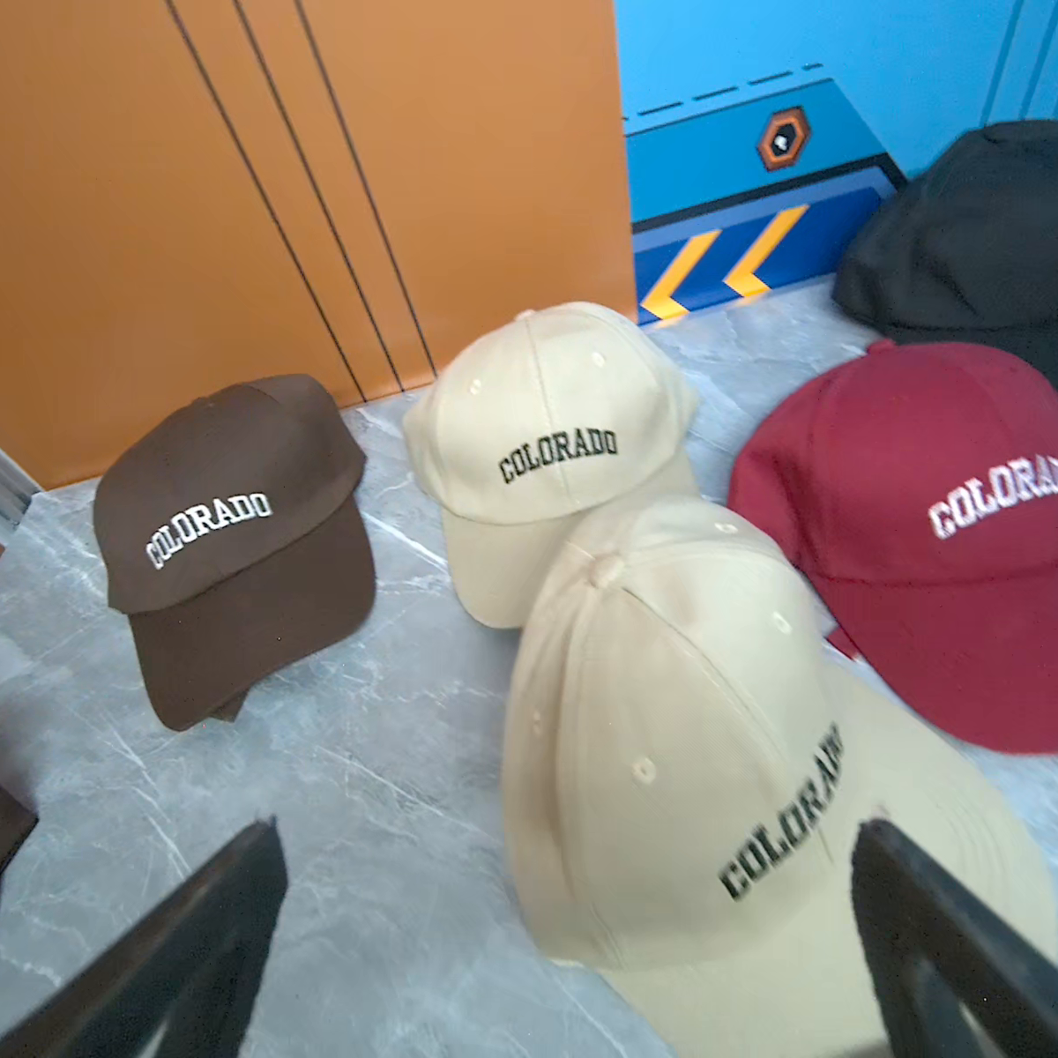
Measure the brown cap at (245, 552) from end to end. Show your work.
Real span ≈ 17.7 cm
Edge pixels: (184, 408), (293, 662)
Apparent span = sqrt((293 - 184)^2 + (662 - 408)^2) = 276 px
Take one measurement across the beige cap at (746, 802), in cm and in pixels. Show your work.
Real span ≈ 18.3 cm
Edge pixels: (572, 960), (872, 690)
Apparent span = sqrt((872 - 572)^2 + (960 - 690)^2) = 404 px
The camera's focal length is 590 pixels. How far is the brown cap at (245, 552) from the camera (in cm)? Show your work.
Distance from the camera = focal length * real span / apparent span = 590 * 17.7 / 276 = 37.8 cm
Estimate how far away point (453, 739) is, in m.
0.329
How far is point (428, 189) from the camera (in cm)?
46.1
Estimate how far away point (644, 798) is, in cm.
21.4
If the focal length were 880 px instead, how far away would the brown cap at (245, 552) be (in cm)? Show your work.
Distance from the camera = focal length * real span / apparent span = 880 * 17.7 / 276 = 56.4 cm
